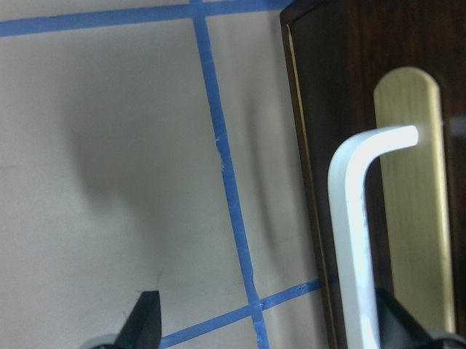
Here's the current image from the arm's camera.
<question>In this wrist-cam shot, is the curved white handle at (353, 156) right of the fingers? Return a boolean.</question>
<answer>true</answer>
